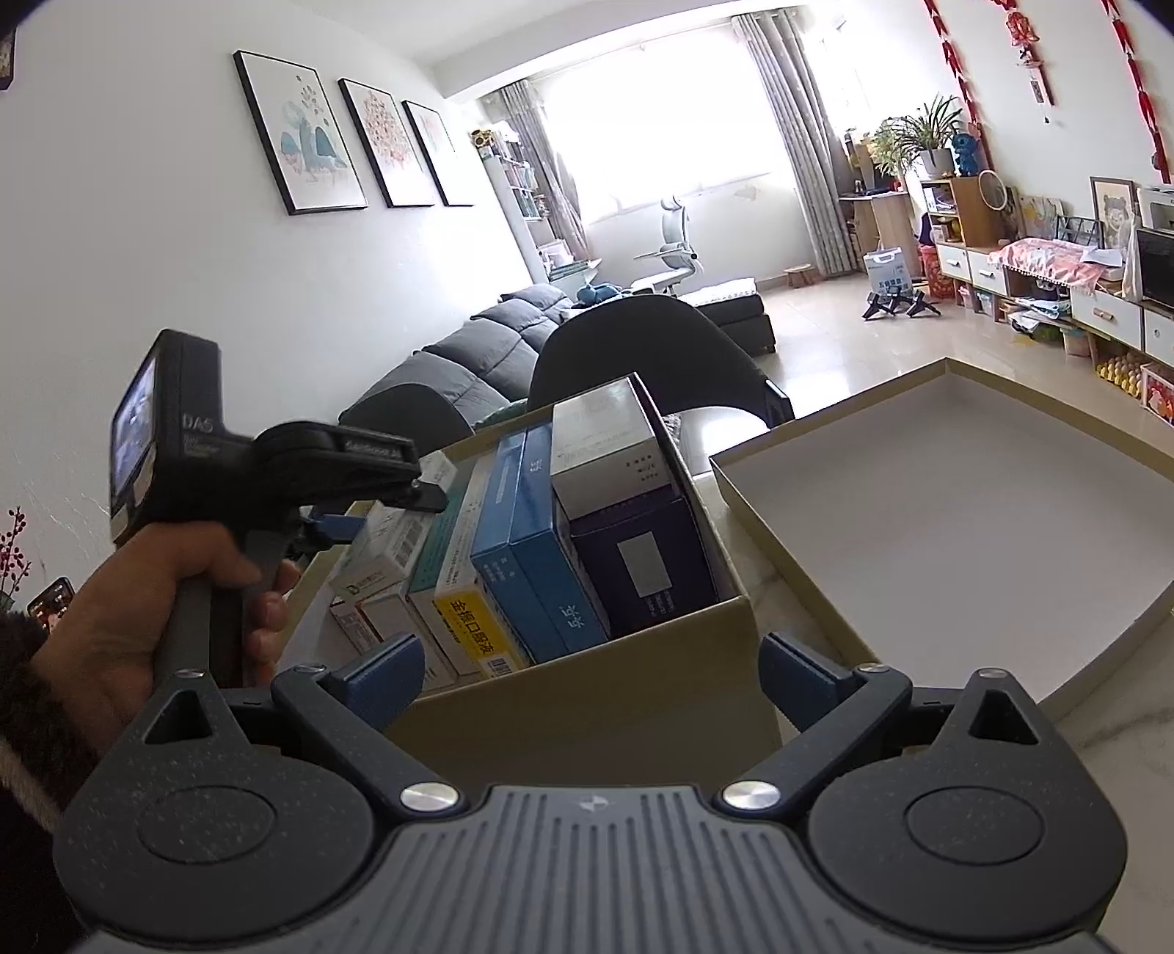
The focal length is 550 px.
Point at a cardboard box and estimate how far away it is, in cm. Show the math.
Position in the image: (605, 455)
Opposite edges: (551, 467), (652, 428)
Size in pixels = √((652 - 551)² + (467 - 428)²) = 108 px
Actual size ≈ 6.2 cm
Distance = focal length · actual size / size in pixels = 550 · 6.2 / 108 = 31.6 cm
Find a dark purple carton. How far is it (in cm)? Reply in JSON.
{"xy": [642, 555], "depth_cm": 30.8}
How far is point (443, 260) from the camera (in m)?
2.316
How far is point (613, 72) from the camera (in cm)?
341.7
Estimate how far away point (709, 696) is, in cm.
17.6
